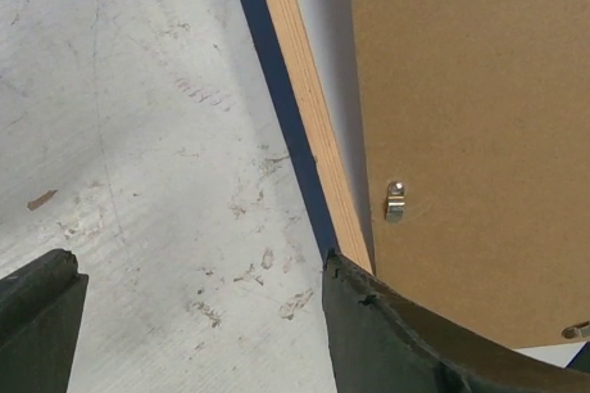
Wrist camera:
From the wrist camera, does the brown backing board @ column 558, row 3 show up left or right of the gripper? right
Does the TCP fall short of the brown backing board @ column 558, row 3 after 7 centimetres along its heading? yes
